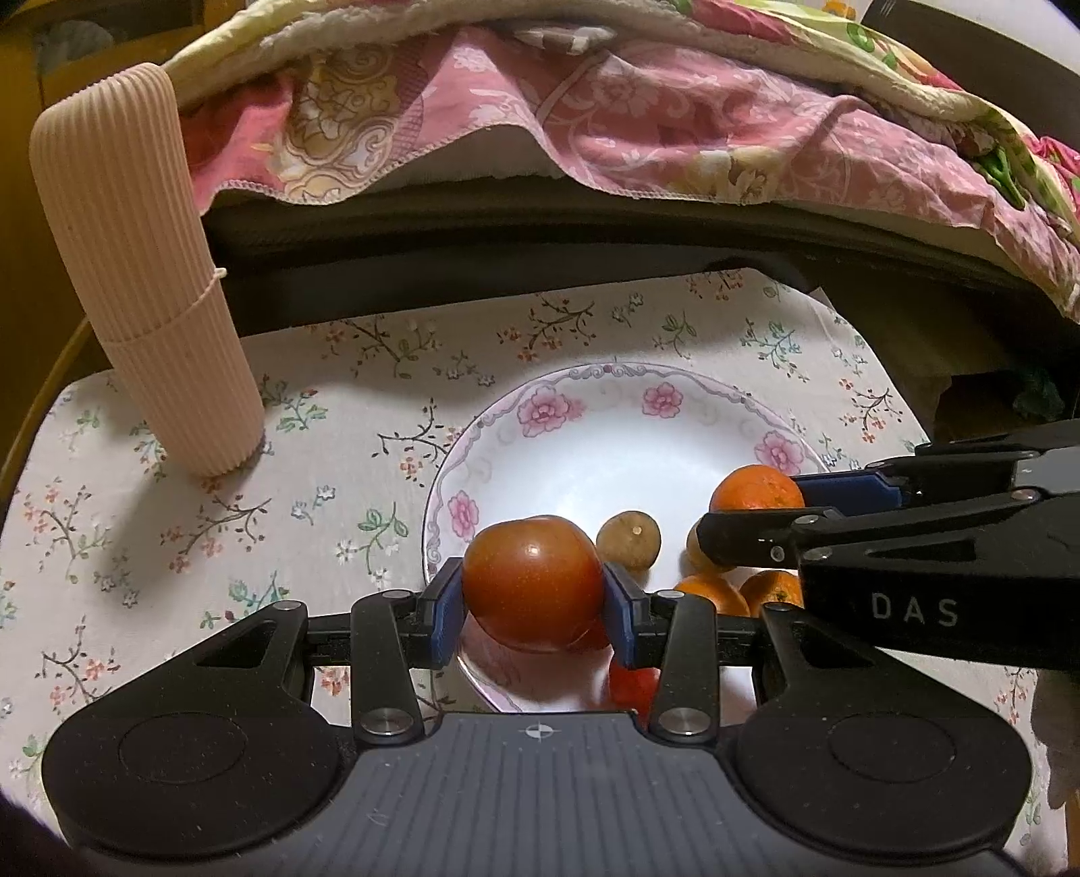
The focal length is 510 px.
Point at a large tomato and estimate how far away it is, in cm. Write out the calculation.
Pixel: (534, 573)
Endpoints: (462, 584), (602, 584)
Span in the image = 602 - 462 = 140 px
Real span ≈ 3.7 cm
Distance = focal length * real span / span in the image = 510 * 3.7 / 140 = 13.5 cm
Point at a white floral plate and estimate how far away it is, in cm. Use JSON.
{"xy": [586, 442], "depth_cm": 22.8}
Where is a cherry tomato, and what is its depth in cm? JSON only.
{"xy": [632, 689], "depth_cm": 14.3}
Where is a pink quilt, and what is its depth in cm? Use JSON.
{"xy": [632, 117], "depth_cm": 22.7}
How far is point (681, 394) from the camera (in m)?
0.23
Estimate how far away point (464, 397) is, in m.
0.26
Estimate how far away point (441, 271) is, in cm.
26.3
